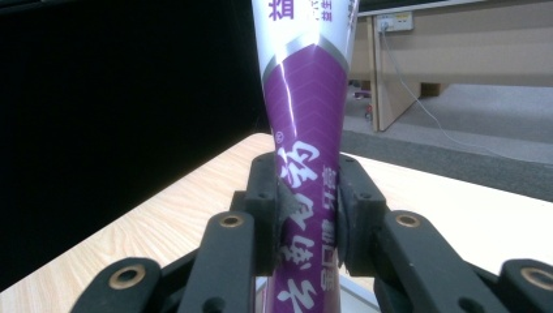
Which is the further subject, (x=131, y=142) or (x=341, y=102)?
(x=131, y=142)

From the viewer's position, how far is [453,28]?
4.001 ft

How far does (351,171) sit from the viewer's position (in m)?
0.087

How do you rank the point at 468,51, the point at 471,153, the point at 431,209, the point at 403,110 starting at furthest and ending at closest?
the point at 403,110, the point at 471,153, the point at 468,51, the point at 431,209

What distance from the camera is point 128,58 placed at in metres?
0.532

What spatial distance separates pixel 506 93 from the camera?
181.7 centimetres

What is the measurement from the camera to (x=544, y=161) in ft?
4.096

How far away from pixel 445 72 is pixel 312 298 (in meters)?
1.560

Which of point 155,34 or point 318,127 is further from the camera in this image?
point 155,34

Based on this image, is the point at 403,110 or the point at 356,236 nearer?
the point at 356,236

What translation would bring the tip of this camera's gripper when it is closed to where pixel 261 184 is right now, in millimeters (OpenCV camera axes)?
(-13, 1, -34)

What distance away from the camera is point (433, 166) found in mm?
1381

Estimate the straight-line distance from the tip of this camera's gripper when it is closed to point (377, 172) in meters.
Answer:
0.343

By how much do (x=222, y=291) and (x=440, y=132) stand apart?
183.1 cm

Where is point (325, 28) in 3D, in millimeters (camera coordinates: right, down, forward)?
(14, -37, 82)

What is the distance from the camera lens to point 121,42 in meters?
0.520

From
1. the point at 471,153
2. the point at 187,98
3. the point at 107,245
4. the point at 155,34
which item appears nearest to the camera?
the point at 107,245

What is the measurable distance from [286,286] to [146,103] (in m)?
0.578

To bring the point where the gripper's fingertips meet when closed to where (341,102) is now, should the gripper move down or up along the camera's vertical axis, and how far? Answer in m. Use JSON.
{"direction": "up", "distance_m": 0.023}

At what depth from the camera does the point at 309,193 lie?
80 mm

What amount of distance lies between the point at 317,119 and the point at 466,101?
2.177 metres

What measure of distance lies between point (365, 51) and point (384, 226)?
166.9cm

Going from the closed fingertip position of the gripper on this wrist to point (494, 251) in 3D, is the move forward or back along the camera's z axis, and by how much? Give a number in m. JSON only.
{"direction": "forward", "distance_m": 0.168}

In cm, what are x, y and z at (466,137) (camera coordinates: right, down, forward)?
(102.0, -10.0, 151.0)

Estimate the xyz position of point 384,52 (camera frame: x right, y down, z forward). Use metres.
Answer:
(0.571, -0.547, 1.492)

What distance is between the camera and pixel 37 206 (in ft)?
1.621

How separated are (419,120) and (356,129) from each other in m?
0.383
